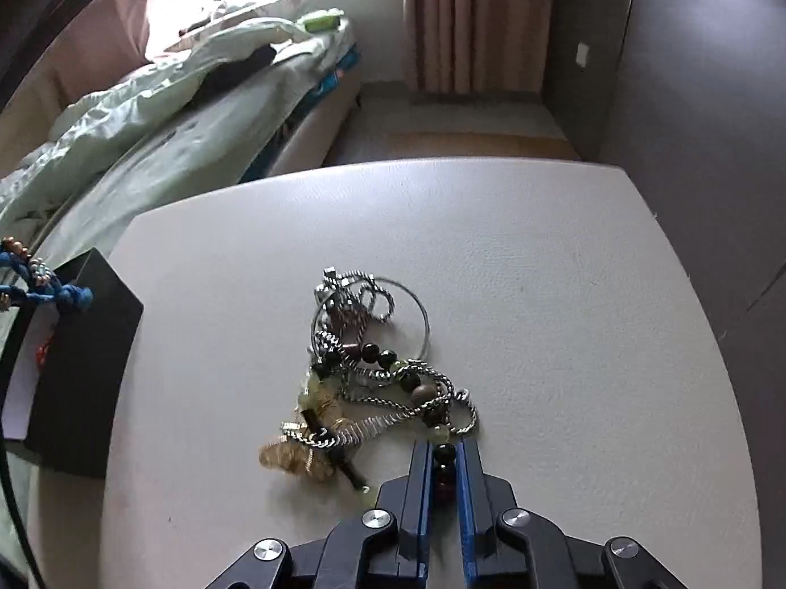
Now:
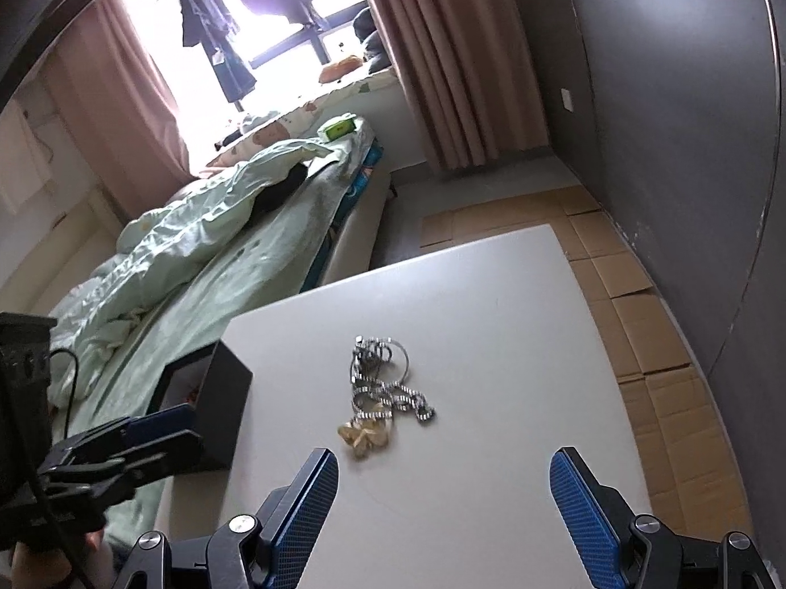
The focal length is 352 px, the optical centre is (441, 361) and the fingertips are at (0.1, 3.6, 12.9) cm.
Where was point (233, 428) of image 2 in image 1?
[107, 404]
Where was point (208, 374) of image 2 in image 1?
[66, 308]
